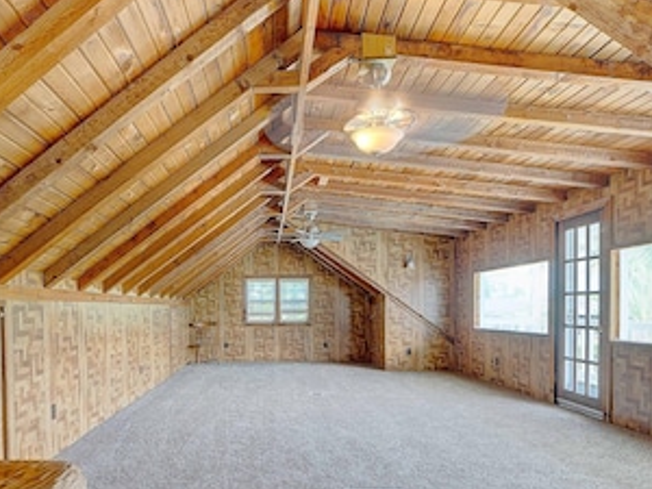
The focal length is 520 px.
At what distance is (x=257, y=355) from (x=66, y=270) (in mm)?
7001

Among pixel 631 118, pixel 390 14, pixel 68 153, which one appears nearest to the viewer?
pixel 68 153

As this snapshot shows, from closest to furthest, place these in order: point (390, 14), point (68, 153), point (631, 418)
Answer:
point (68, 153), point (390, 14), point (631, 418)

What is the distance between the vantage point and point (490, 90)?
13.3 ft

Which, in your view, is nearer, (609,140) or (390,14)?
(390,14)

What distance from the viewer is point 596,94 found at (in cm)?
407

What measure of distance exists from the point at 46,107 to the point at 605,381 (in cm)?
560

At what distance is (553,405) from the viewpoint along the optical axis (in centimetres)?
649

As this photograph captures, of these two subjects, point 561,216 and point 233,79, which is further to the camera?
point 561,216

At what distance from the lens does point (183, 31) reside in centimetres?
246

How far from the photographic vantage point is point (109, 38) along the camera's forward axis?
216 cm

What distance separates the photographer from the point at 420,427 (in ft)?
16.9

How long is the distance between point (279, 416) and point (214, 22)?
413 cm

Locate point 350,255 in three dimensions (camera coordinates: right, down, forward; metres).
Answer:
(0.32, 0.26, 9.47)

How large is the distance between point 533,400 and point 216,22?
5.97 meters

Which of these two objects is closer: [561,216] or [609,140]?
[609,140]

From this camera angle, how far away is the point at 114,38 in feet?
7.16

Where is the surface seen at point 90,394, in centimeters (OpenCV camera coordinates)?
(-232, 146, 462)

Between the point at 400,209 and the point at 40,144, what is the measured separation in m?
6.13

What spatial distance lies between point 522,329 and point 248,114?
534cm

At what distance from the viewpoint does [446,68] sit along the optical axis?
11.6ft

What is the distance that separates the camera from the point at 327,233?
8937 millimetres

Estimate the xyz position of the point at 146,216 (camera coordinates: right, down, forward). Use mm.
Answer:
(-1491, -214, 4117)
